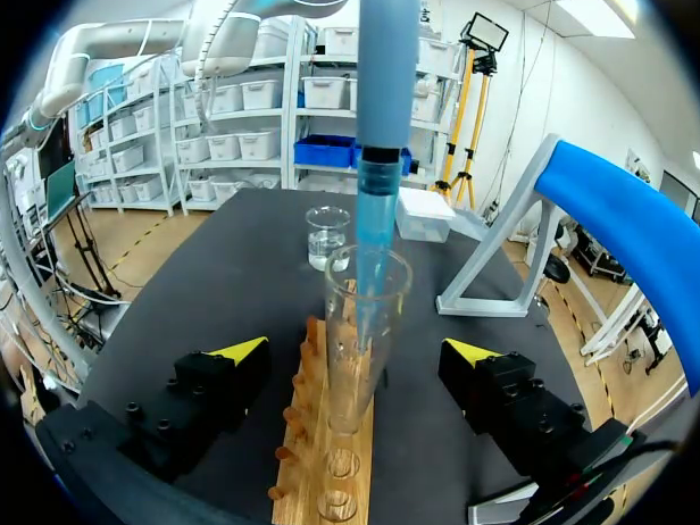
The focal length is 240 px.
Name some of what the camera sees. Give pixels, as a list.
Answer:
- wooden rack (319, 475)
- clear glass test tube (355, 373)
- small clear glass beaker (327, 235)

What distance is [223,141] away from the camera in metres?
1.59

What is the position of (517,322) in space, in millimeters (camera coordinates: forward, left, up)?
(305, -265, -97)

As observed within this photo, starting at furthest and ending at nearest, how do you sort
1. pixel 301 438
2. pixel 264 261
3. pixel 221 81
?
1. pixel 221 81
2. pixel 264 261
3. pixel 301 438

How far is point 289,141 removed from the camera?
62.13 inches

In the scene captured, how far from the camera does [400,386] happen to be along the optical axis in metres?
0.23

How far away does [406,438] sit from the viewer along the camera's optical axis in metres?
0.18

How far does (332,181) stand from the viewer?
201.3 cm

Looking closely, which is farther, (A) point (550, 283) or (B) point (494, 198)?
(B) point (494, 198)

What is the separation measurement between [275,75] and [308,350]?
232.2 cm

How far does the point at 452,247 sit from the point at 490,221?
2.24m

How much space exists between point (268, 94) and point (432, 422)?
195.9 cm

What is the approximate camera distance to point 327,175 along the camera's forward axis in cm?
206.9

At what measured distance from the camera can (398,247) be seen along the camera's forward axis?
0.45m

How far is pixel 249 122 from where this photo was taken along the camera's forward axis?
1.90 m

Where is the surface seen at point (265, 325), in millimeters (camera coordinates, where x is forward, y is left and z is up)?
(283, 107, -80)

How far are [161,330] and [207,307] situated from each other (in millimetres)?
80

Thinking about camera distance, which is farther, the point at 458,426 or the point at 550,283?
the point at 550,283
